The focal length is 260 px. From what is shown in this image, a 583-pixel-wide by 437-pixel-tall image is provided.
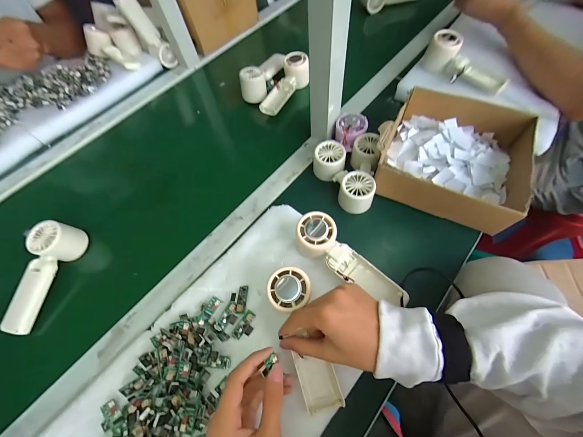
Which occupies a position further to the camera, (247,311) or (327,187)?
(327,187)

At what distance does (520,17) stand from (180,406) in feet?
2.798

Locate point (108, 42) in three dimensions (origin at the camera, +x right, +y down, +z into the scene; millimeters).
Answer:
(-451, -432, 630)

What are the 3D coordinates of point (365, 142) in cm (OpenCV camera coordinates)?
(12.8, -13.2, 44.2)

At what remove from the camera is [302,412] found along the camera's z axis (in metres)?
0.289

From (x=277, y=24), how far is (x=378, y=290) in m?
0.794

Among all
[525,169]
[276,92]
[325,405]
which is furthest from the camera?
[276,92]

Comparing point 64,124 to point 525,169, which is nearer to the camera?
point 525,169

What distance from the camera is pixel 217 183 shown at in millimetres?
915

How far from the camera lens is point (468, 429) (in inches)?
12.49

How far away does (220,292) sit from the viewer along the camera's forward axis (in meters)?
0.375

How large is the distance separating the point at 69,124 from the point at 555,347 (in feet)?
2.869

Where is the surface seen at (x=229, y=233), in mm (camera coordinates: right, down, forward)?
(-105, 25, 429)

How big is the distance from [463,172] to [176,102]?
736 mm

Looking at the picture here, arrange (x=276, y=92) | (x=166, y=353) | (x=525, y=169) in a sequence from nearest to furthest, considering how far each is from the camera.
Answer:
(x=166, y=353)
(x=525, y=169)
(x=276, y=92)

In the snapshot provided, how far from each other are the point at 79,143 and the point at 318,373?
667 mm

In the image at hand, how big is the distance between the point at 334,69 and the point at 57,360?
0.613 metres

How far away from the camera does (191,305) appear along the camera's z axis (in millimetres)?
366

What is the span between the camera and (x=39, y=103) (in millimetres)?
582

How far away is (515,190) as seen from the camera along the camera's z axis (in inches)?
14.76

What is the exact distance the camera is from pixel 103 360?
35.6cm

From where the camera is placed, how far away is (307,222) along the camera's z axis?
0.358 m

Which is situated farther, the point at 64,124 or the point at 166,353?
the point at 64,124
